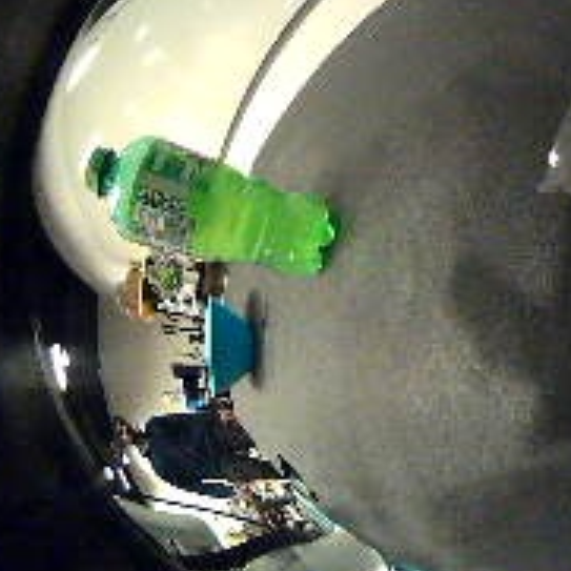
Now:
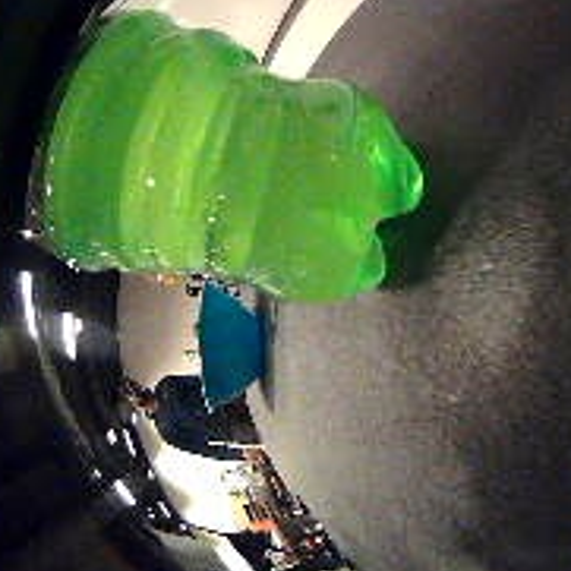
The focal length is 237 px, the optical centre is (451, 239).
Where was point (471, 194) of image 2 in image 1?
[343, 235]
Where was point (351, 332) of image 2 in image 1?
[308, 298]
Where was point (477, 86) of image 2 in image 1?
[349, 190]
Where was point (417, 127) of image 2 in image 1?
[331, 206]
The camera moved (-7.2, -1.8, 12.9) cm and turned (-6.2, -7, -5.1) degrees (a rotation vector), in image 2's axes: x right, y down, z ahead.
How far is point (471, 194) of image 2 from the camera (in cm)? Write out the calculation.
In image 1: (343, 235)
Lens distortion: too large to triangulate
Depth by eye: about 6.8 cm
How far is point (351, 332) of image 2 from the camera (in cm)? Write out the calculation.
In image 1: (308, 298)
Lens distortion: too large to triangulate
Depth by eye: about 9.5 cm
